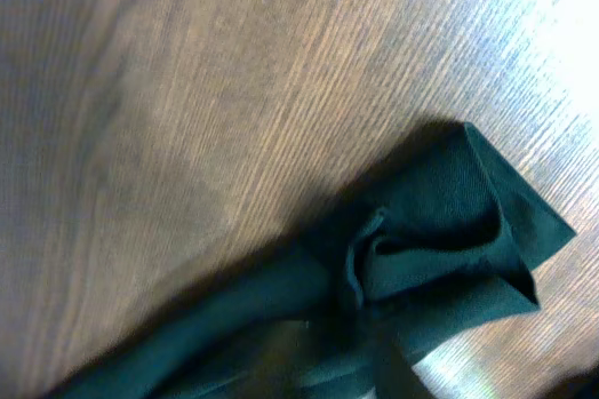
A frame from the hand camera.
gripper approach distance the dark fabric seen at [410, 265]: 8.0 cm
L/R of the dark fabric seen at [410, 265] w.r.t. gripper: right
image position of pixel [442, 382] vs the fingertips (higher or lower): lower
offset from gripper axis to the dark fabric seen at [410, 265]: right: 3.8 cm, down: 3.1 cm
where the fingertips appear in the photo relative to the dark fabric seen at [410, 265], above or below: below
